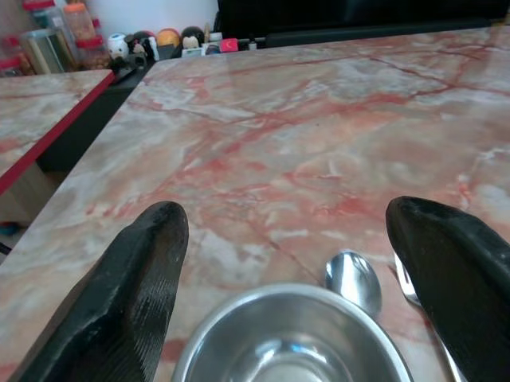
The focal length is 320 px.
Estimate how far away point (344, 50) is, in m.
0.714
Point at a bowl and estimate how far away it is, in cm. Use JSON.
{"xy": [291, 338], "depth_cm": 21.0}
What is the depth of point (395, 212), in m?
0.097
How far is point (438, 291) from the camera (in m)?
0.078
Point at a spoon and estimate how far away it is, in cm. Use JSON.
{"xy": [354, 278], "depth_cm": 22.9}
